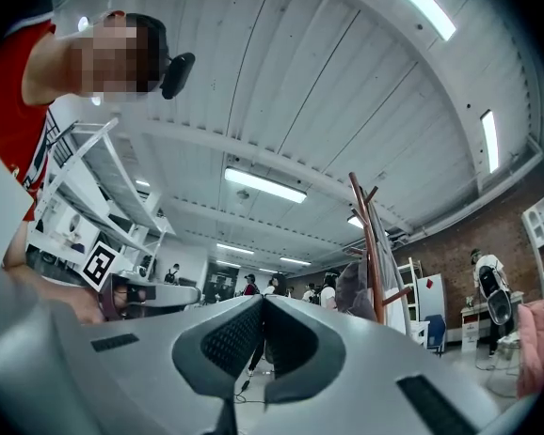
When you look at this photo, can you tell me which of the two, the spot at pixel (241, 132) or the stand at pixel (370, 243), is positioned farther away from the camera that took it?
The spot at pixel (241, 132), by depth.
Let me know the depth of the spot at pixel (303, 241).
The depth is 4.00 m.
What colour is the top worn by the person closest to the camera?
Red.
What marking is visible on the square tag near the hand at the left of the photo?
The tag bears a black-and-white blocky pattern resembling a fiducial marker.
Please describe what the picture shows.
The picture shows a wide-angle view from a gripper in a large indoor room with a white ceiling and long lights, with a person in red close by on the left, a wooden rack and other people in the background.
